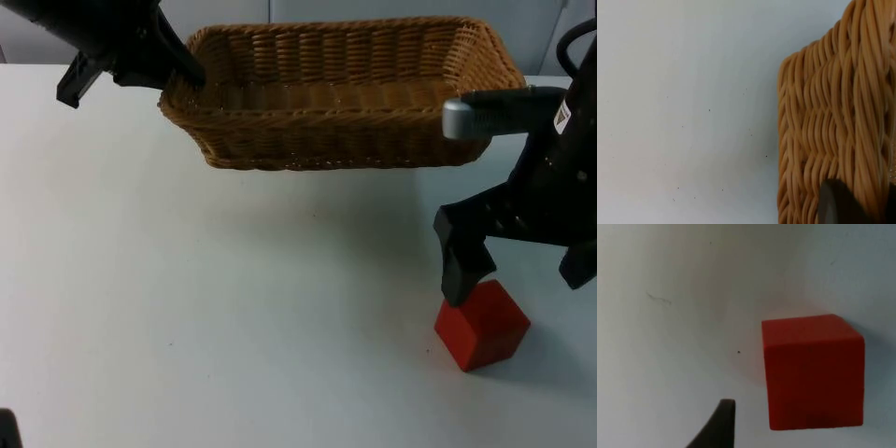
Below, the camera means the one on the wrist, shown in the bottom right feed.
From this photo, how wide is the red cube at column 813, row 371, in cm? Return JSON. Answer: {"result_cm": 4.8}
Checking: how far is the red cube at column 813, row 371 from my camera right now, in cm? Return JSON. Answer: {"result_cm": 14.2}
